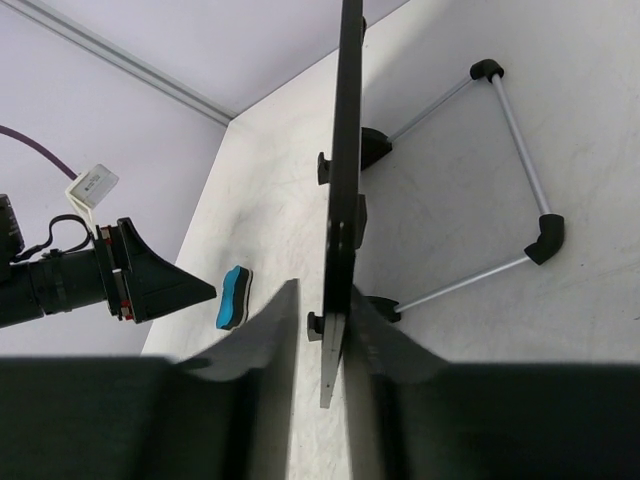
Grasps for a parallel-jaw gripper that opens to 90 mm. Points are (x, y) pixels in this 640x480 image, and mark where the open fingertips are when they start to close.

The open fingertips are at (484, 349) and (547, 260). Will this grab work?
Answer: No

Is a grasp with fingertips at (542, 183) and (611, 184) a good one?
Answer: No

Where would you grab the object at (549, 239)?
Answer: [[516, 285], [581, 193]]

